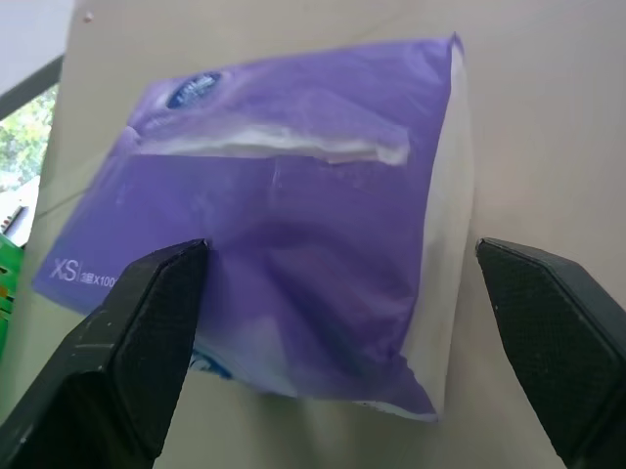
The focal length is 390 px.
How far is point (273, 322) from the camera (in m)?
0.085
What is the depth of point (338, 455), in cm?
11.1
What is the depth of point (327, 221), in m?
0.086
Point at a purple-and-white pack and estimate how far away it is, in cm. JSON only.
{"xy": [320, 166], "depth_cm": 9.3}
